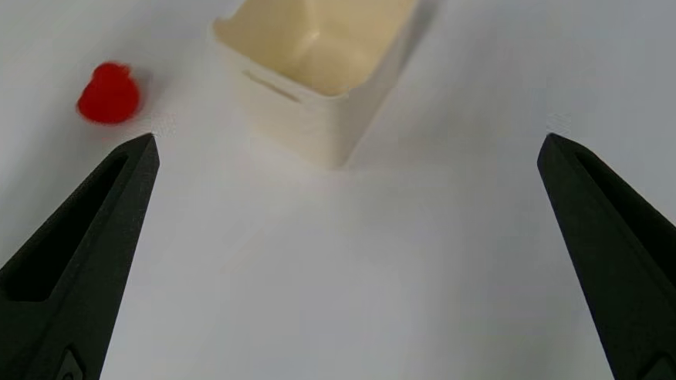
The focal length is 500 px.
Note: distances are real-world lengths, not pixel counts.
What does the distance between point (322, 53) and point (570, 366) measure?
0.999 feet

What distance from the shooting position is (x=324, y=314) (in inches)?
14.17

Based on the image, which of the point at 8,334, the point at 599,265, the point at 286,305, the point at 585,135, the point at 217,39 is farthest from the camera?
the point at 585,135

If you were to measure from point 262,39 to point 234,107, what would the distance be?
0.078 meters

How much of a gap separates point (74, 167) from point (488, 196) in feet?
1.098

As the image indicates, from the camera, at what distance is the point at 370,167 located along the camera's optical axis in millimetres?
408

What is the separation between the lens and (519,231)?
0.395 m

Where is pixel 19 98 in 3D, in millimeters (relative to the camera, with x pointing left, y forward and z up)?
(279, 412, 80)

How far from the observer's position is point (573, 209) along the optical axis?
112 millimetres

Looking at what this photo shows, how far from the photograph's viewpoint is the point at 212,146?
1.332 feet

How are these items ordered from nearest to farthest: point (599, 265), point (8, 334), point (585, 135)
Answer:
point (8, 334), point (599, 265), point (585, 135)

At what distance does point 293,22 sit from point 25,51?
254 mm

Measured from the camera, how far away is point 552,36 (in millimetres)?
473

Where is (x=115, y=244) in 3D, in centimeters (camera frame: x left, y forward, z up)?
(4.5, 9.8, -1.1)

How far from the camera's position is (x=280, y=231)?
1.252 ft

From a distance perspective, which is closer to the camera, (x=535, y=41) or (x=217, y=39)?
(x=217, y=39)

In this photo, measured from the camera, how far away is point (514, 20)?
0.478 metres

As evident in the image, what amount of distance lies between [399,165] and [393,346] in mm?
141

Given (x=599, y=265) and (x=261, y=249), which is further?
(x=261, y=249)

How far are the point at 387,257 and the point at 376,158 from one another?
0.083m

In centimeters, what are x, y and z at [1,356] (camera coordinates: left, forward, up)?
(4.7, 6.6, -2.3)

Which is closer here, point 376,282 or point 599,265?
point 599,265

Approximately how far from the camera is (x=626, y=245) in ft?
0.306
